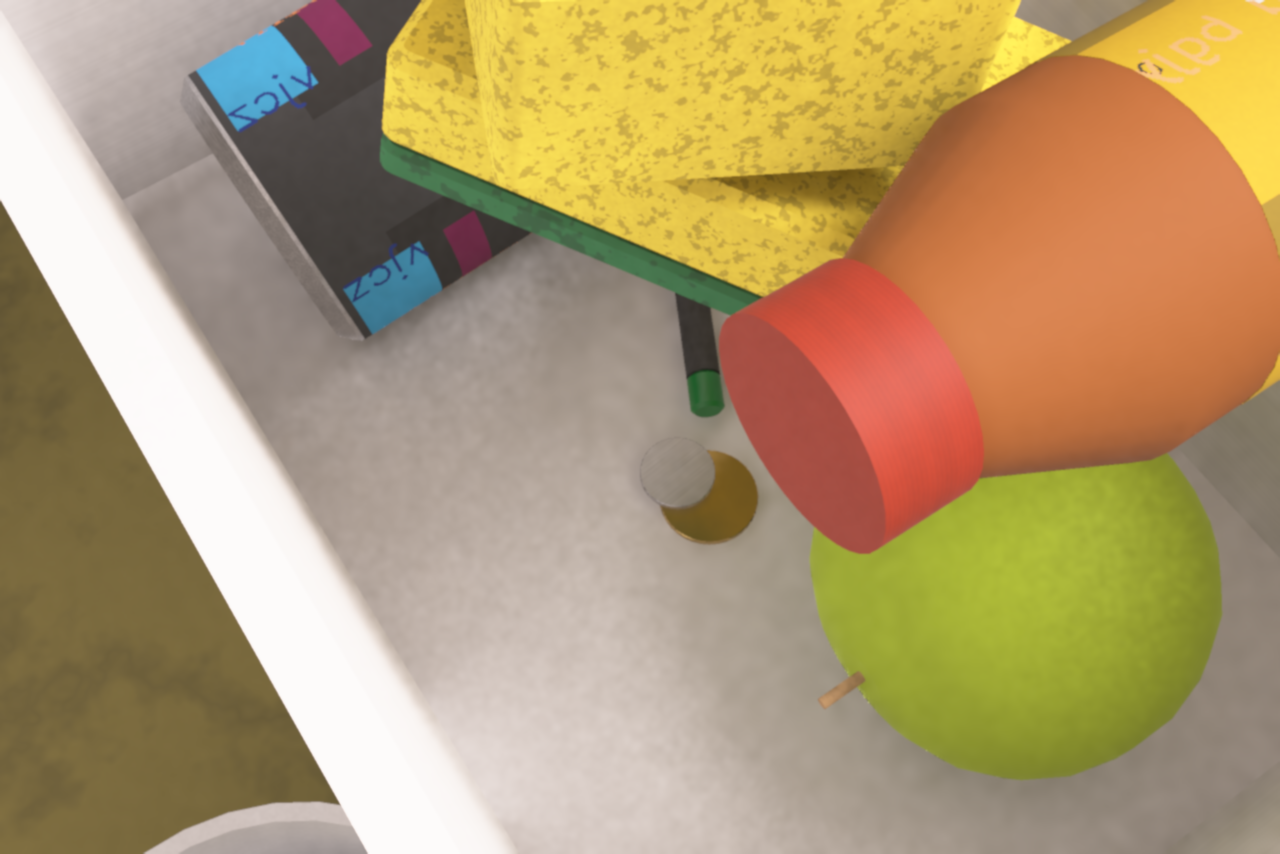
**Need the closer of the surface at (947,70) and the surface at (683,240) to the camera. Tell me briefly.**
That would be the surface at (947,70).

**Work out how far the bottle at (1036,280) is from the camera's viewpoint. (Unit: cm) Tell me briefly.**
13 cm or so.

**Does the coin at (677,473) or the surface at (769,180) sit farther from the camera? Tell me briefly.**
It's the coin at (677,473).

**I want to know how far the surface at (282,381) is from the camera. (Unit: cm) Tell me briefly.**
Depth: 34 cm.

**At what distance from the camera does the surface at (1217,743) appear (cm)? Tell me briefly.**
Around 30 cm.

